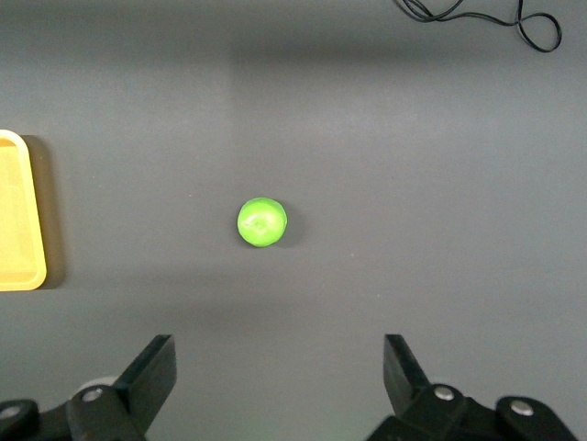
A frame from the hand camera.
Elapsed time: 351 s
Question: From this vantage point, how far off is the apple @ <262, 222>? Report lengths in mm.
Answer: 540

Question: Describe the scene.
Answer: A plain grey surface is seen from above, with a few items spread across it. A round, bright green object sits near the middle, part of a yellow tray-like object is at the left edge, and a black cable curls at the top right. Black gripper fingers reach in from the bottom.

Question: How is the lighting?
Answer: Fairly even, with soft shadows.

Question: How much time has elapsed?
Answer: The elapsed time is 351 s.

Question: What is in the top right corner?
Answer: It is a thin black cable with a loop in it.

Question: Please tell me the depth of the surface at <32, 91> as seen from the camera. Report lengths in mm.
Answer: 576

